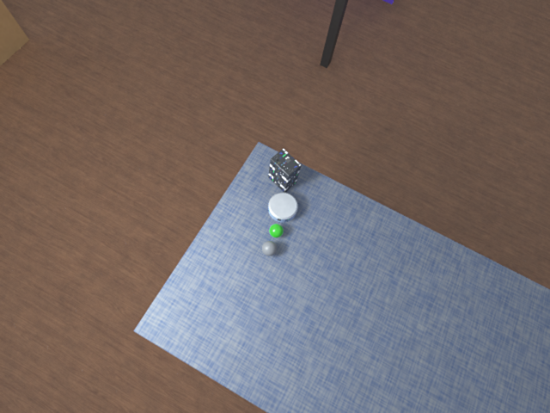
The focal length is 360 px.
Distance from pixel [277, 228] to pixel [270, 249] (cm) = 7
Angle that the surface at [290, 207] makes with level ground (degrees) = 0
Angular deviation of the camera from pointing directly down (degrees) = 22
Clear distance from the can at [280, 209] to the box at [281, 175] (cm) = 1
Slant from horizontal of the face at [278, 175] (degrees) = 90
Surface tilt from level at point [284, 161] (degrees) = 0
